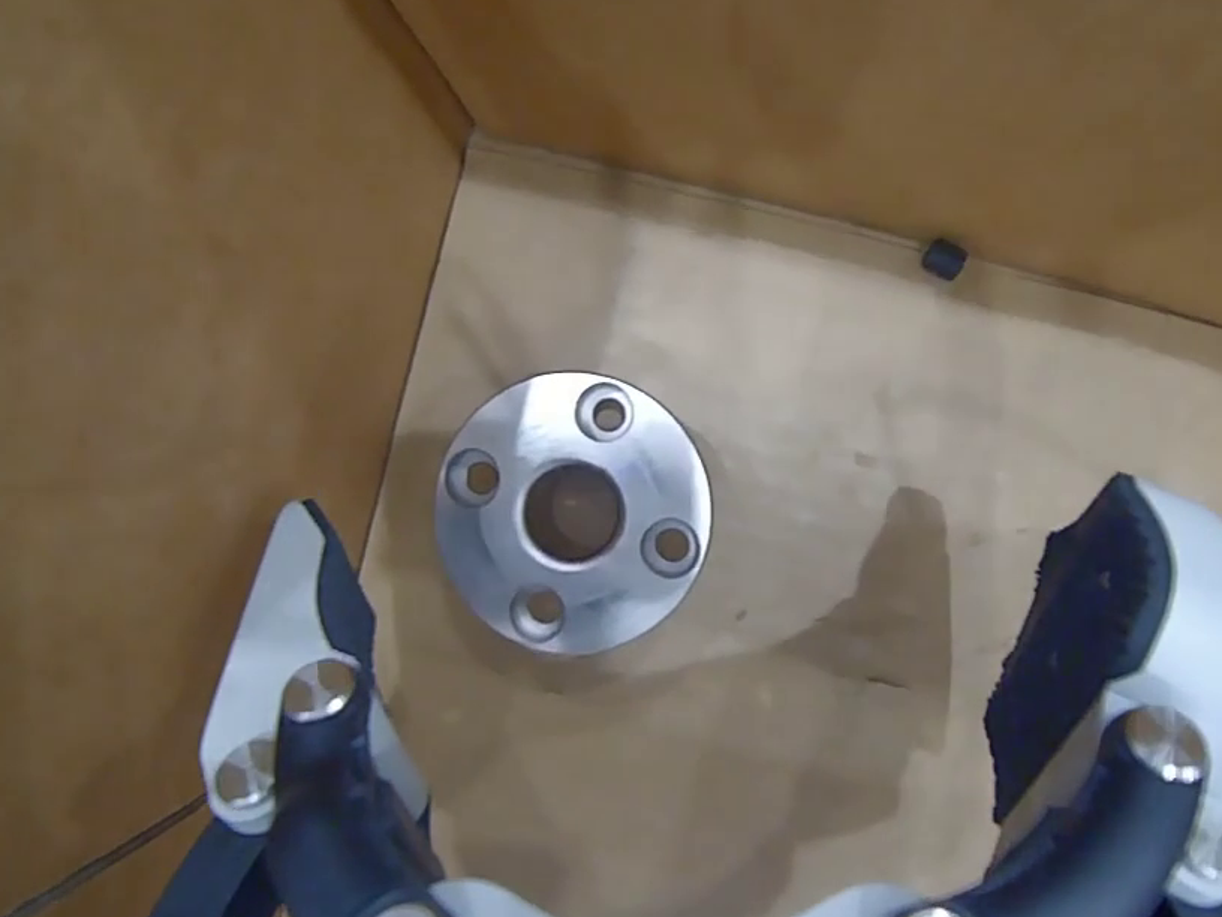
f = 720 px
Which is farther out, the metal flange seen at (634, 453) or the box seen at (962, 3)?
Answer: The metal flange is more distant.
